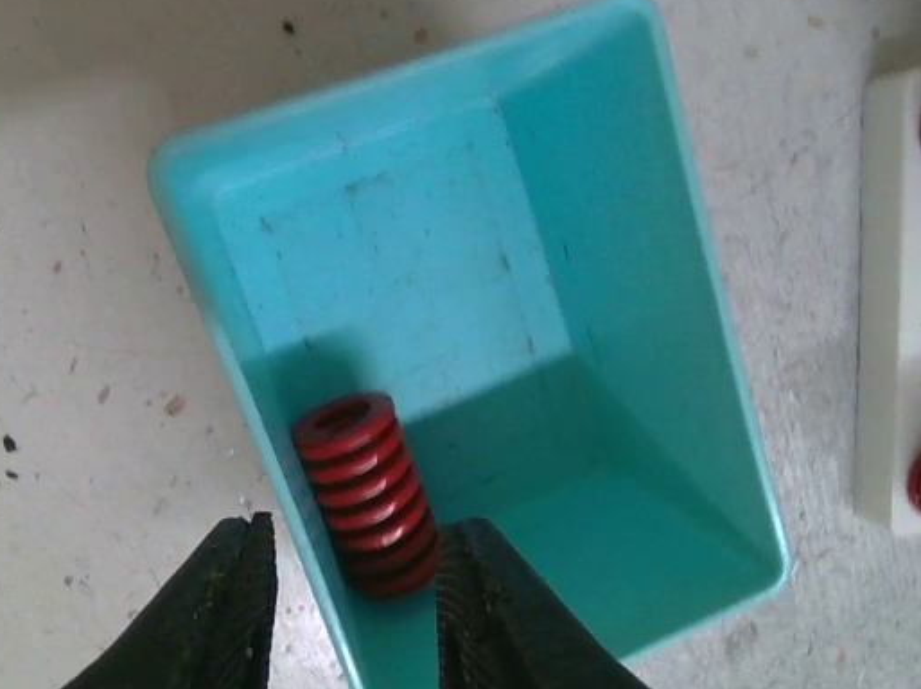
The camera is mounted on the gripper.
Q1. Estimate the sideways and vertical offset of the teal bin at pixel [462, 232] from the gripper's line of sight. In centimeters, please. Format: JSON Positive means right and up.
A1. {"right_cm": 2.9, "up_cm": 0.2}

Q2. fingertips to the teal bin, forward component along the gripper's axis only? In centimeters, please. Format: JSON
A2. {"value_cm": 12.9}

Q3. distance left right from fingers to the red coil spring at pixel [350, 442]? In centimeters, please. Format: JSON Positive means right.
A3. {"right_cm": -0.4}

